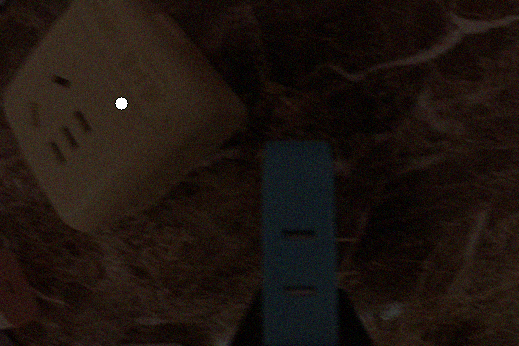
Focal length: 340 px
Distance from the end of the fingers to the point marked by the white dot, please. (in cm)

Something like 7.6 cm.

